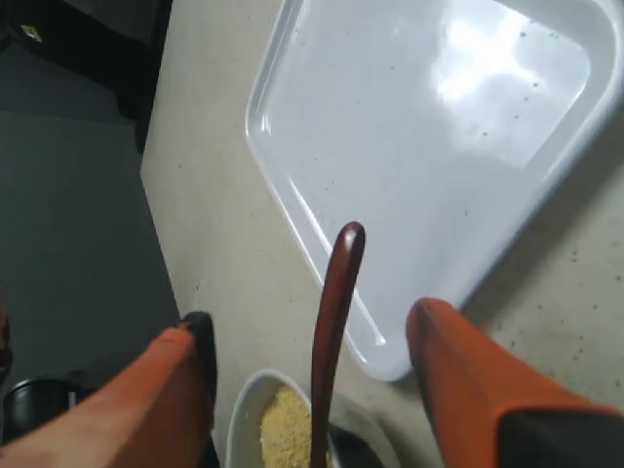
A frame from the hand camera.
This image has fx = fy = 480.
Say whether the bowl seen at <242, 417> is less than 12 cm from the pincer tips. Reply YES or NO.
NO
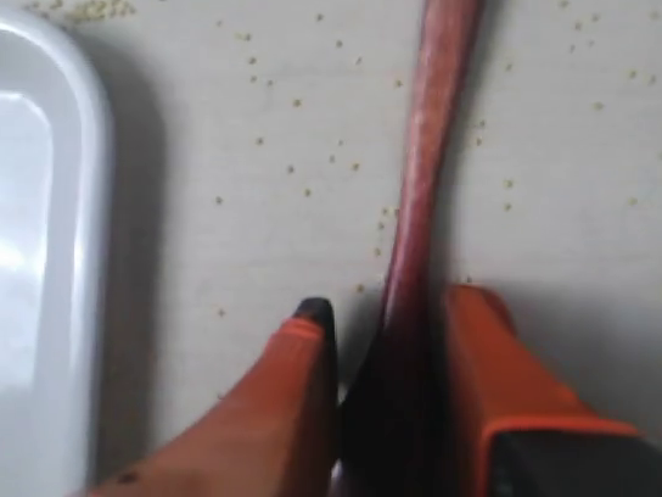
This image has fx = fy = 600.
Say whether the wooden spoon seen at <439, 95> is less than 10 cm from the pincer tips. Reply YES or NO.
YES
